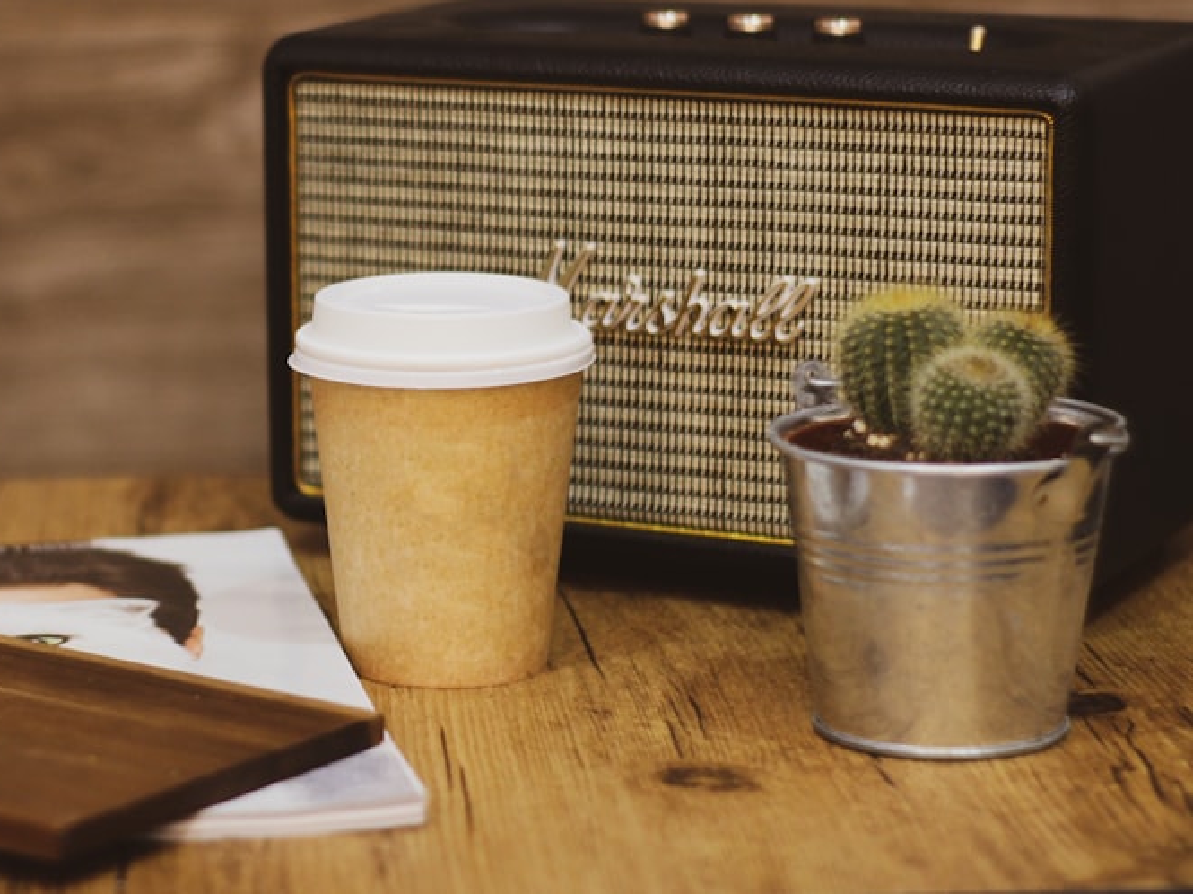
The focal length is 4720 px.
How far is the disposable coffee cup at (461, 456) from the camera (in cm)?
135.2
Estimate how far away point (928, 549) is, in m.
1.288
